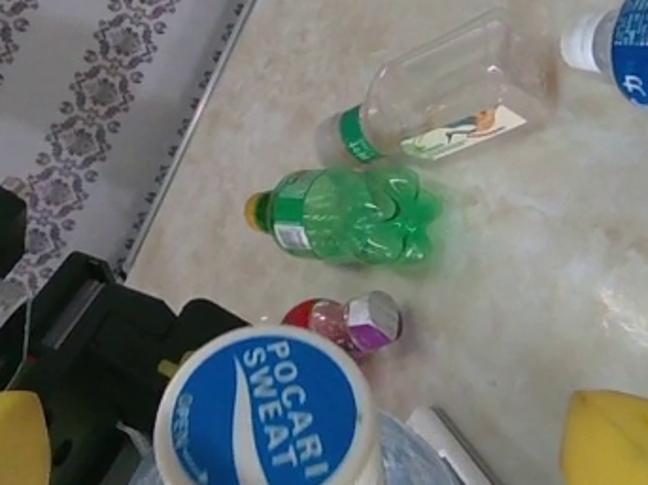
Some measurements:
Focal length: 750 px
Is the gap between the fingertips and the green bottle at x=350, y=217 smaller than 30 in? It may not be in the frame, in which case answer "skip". Yes.
